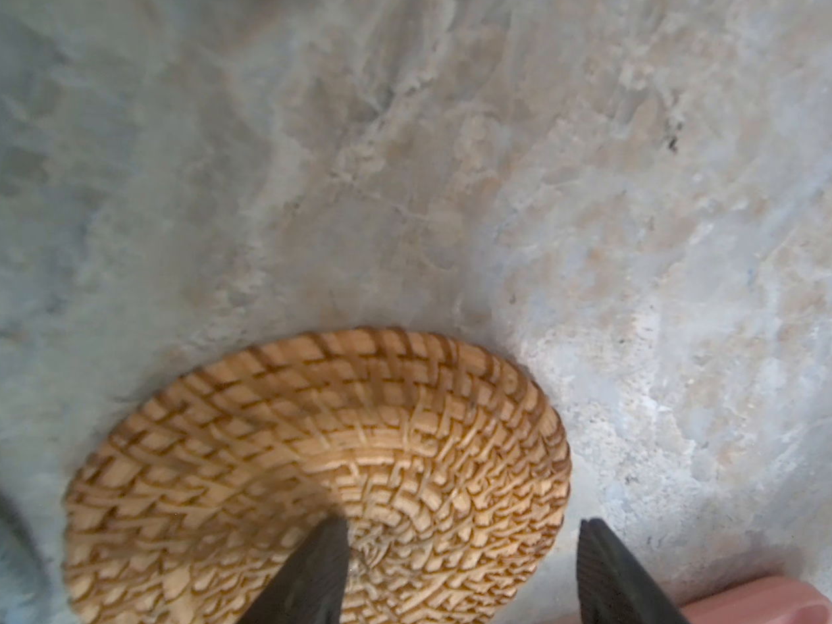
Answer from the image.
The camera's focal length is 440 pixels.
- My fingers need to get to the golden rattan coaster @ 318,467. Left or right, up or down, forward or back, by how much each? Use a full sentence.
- In the tool frame, the golden rattan coaster @ 318,467 is offset from the fingertips by 2.7 centimeters left, 2.0 centimeters up and 0.1 centimeters forward.
